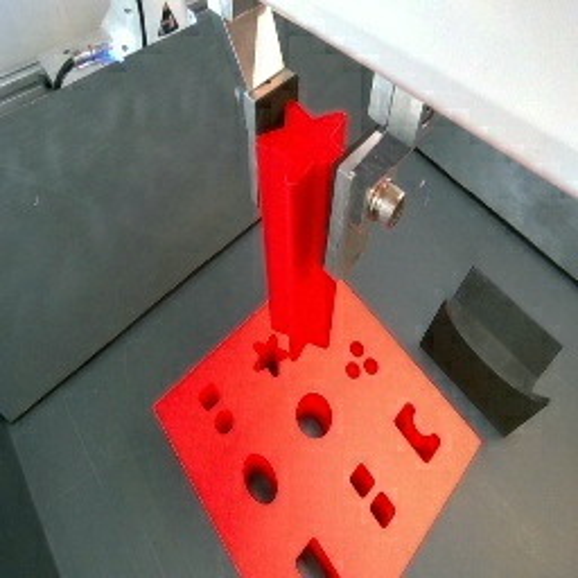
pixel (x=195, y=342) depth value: 0.43 m
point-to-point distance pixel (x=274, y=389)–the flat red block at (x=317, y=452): 0.06 m
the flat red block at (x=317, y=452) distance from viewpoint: 0.33 m
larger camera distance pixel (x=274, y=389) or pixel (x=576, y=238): pixel (x=576, y=238)
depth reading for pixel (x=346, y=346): 0.38 m
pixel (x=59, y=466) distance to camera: 0.36 m
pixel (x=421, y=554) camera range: 0.34 m
